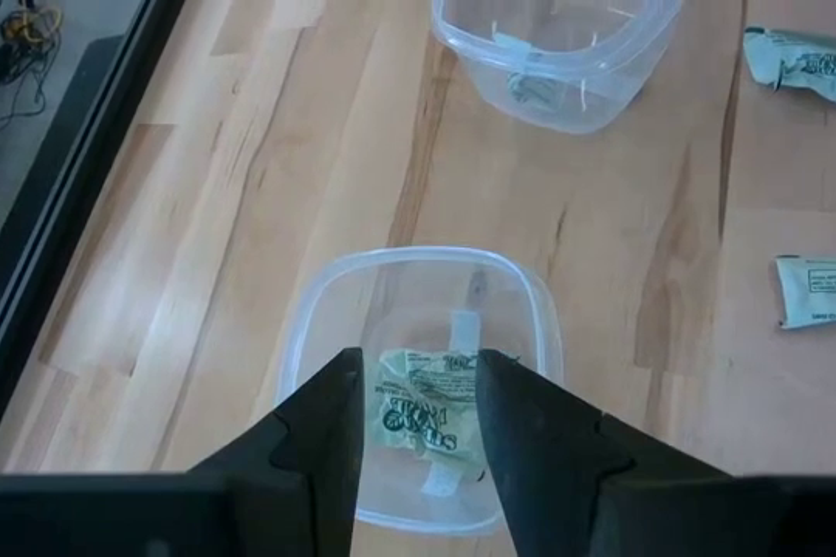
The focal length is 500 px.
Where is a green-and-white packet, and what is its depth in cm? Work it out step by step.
Location: (802, 61)
Edge pixels: (801, 88), (814, 36)
Apparent size = √((814 − 801)² + (88 − 36)²) = 54 px
True size ≈ 1.7 cm
Depth = focal length × true size / apparent size = 500 × 1.7 / 54 = 15.7 cm
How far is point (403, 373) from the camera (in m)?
0.190
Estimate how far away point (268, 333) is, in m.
0.246
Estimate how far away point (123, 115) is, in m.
0.352
